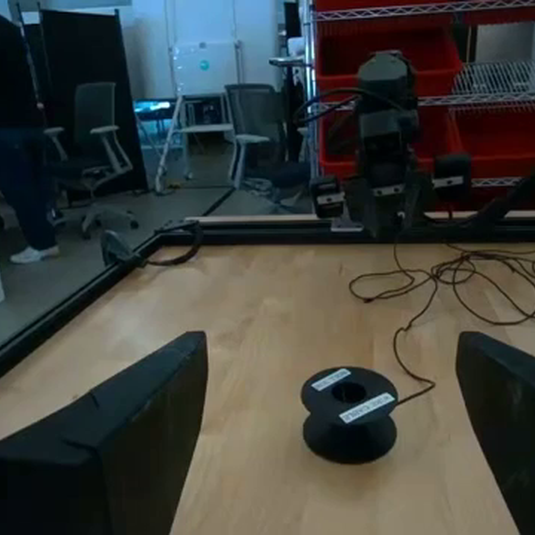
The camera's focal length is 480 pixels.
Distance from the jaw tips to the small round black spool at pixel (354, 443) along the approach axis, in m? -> Roughly 0.175 meters.
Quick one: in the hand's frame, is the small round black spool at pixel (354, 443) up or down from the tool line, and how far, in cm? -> Down 16.9 centimeters.
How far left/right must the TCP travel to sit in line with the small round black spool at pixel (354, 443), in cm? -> Right 2.9 centimeters.
